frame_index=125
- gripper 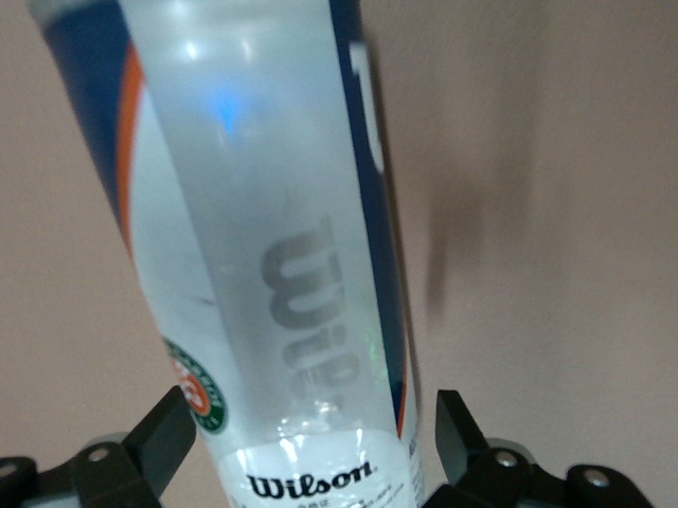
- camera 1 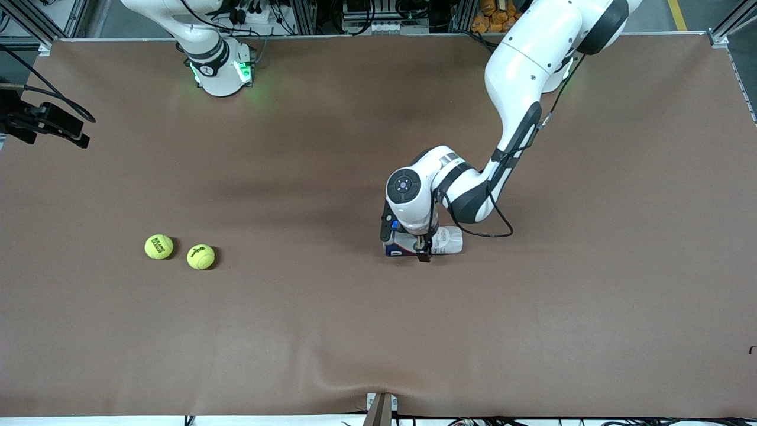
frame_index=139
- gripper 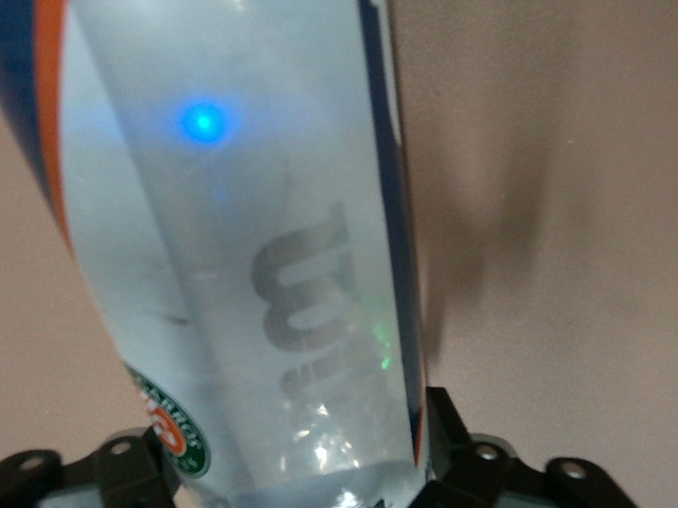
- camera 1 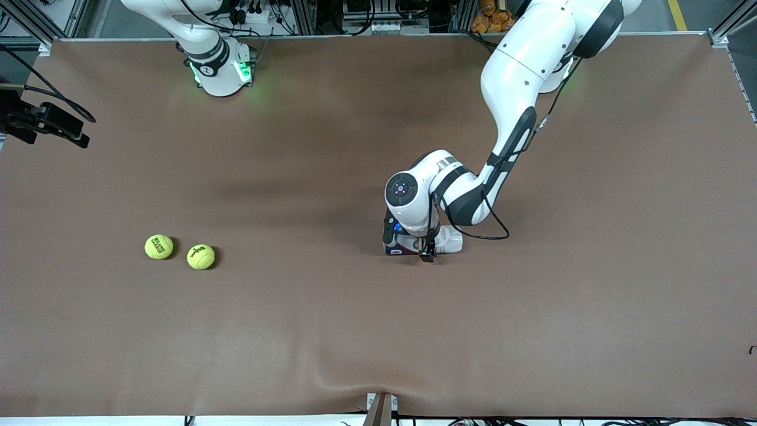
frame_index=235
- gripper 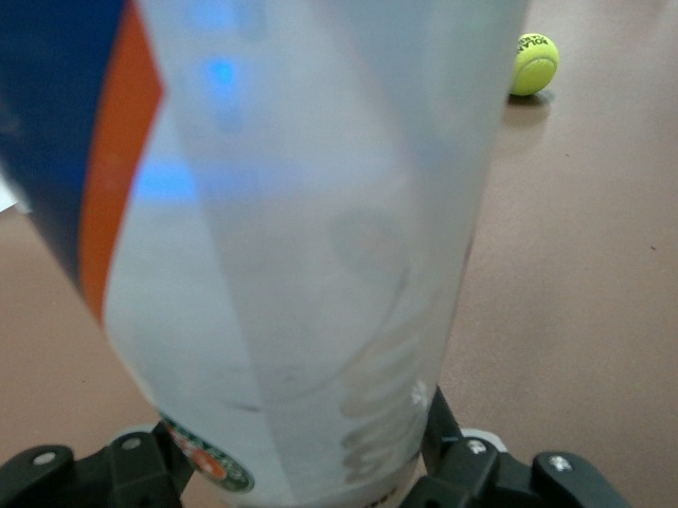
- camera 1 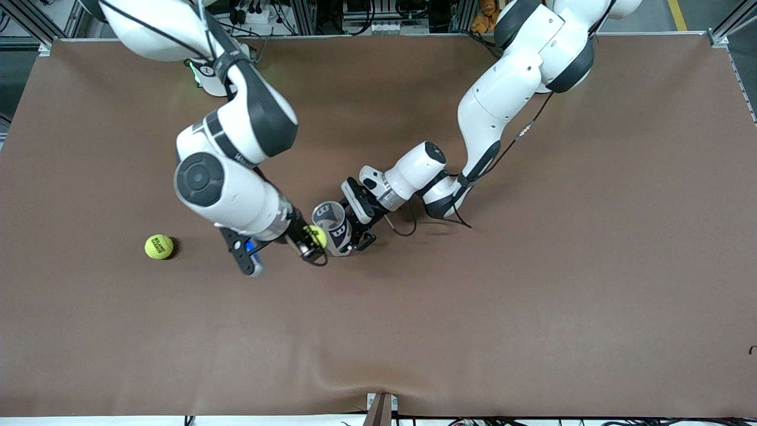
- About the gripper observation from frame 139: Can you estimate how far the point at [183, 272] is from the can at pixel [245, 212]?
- 1.9 centimetres.
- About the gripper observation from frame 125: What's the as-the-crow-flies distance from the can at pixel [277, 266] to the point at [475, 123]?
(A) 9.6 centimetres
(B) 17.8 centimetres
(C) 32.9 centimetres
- A
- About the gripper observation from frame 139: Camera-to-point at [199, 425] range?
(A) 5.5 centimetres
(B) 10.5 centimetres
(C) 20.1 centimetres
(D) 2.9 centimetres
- B
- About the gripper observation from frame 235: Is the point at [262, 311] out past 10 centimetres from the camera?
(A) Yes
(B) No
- B
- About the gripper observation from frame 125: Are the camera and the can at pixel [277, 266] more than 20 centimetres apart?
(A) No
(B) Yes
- A
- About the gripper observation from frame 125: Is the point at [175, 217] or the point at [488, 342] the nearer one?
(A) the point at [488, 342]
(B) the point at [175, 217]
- B
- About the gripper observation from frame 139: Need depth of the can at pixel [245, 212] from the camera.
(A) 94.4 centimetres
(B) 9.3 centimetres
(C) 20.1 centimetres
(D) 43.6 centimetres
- B
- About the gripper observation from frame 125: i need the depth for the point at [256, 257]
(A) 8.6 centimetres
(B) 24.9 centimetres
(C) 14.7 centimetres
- A
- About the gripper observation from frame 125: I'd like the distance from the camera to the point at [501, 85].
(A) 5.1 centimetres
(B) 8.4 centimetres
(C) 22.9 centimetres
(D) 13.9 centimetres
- D
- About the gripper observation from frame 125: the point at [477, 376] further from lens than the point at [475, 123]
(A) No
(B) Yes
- B
